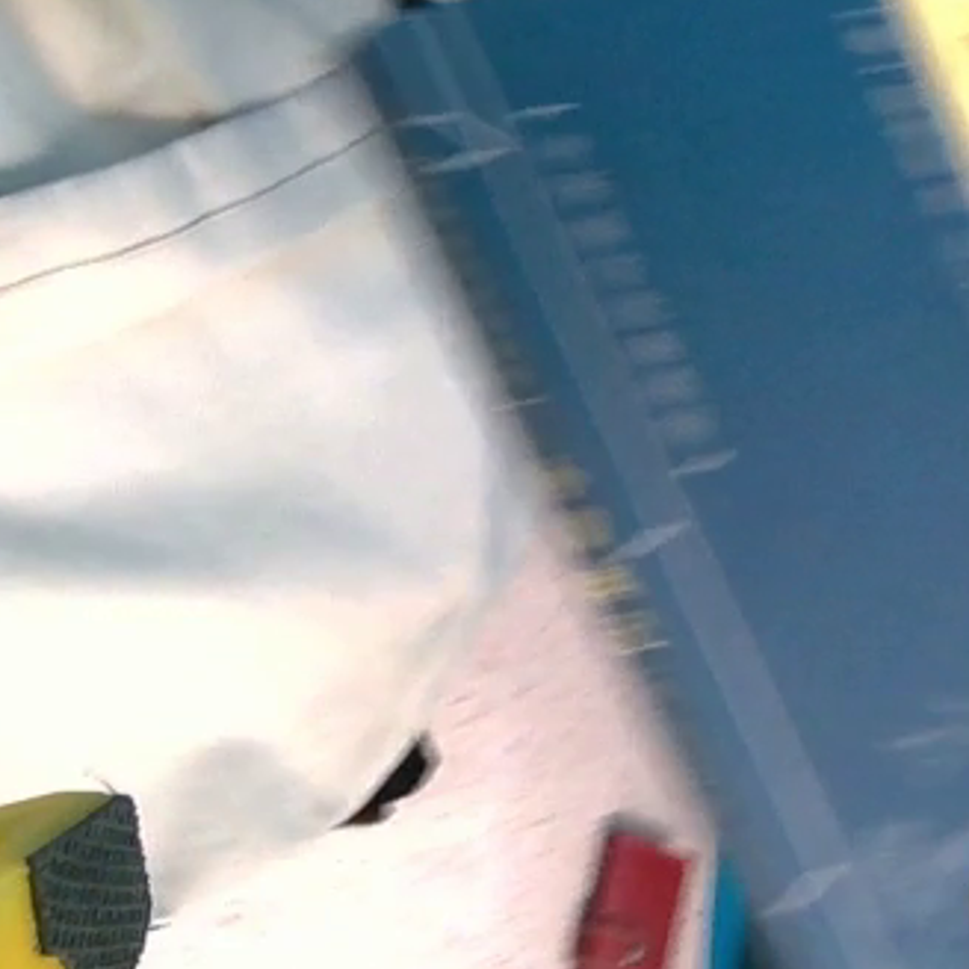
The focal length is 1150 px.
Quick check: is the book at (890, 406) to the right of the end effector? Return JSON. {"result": true}
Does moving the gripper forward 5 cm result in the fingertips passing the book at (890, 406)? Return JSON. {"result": false}
